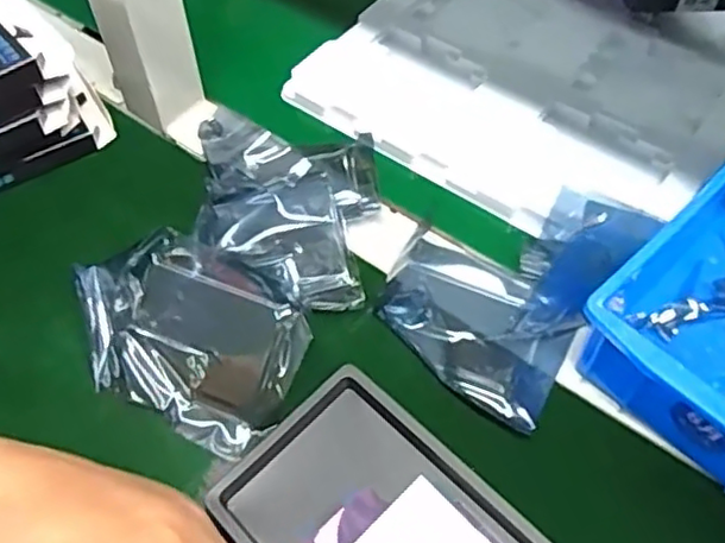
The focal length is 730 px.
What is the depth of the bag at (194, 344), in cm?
38.0
